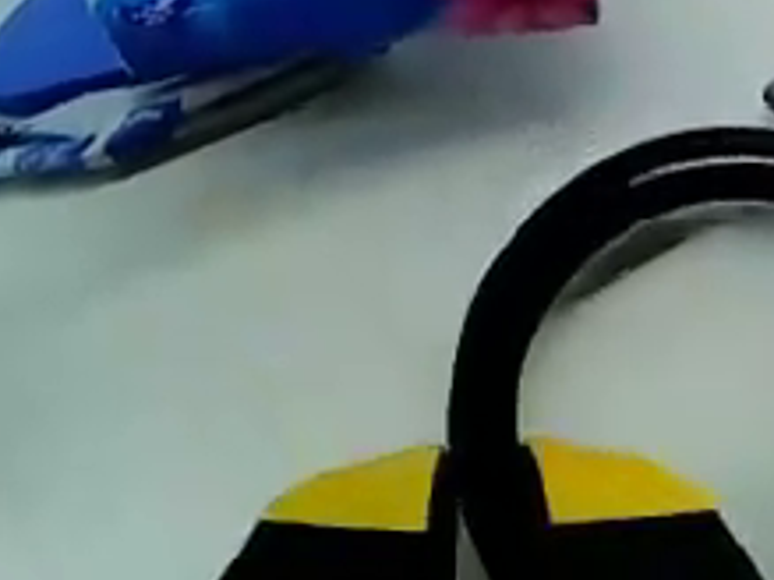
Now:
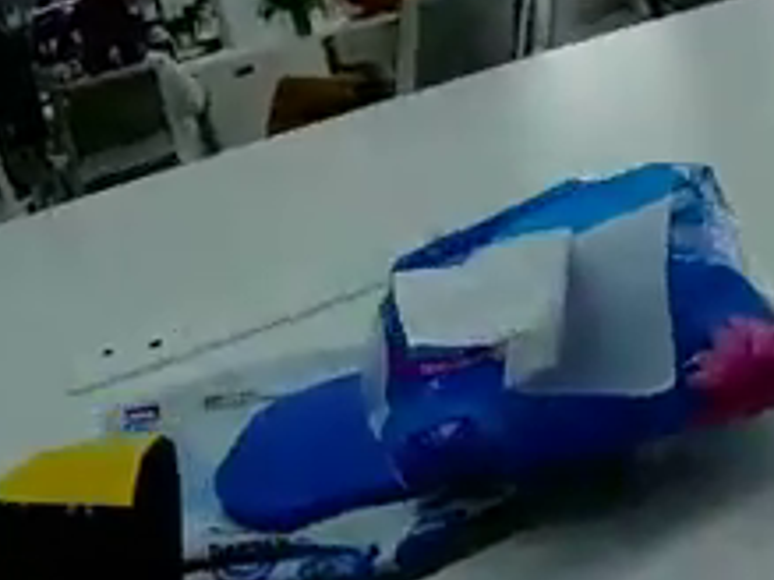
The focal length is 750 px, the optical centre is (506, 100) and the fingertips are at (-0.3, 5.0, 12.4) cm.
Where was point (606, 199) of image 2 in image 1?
out of view
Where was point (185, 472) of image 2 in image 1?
out of view
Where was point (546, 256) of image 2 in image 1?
out of view
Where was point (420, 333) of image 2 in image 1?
out of view
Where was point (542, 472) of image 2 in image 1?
[269, 62]
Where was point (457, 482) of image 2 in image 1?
[187, 71]
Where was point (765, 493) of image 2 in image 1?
[523, 129]
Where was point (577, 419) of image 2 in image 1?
[301, 2]
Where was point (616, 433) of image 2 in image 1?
[342, 24]
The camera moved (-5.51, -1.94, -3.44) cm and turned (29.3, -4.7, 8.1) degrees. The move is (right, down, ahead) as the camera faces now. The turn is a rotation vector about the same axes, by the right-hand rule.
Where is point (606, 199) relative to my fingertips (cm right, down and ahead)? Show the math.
Match in image 1: out of view, so can't triangulate
Depth by eye ≈ 25.1 cm
Right of the camera = (x − centre x) × depth ÷ focal length = (606 − 506) × 25.1 ÷ 750 = 3.3 cm
Down from the camera = (y − centre y) × depth ÷ focal length = (199 − 100) × 25.1 ÷ 750 = 3.3 cm
From the fingertips = (right, down, depth) − fingertips = (3.3, 3.3, 25.1) − (-0.3, 5.0, 12.4) = (3.6, -1.7, 12.7) cm
Is that point where the fingertips would close? no
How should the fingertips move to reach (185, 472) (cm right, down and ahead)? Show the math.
Match in image 1: out of view, so can't triangulate
Depth by eye ≈ 24.5 cm
Right of the camera ≈ -12.4 cm
Down from the camera ≈ 14.3 cm
From the fingertips = (right, down, depth) − fingertips = (-12.4, 14.3, 24.5) − (-0.3, 5.0, 12.4) = (-12.1, 9.3, 12.1) cm
Is that point where the fingertips would close? no
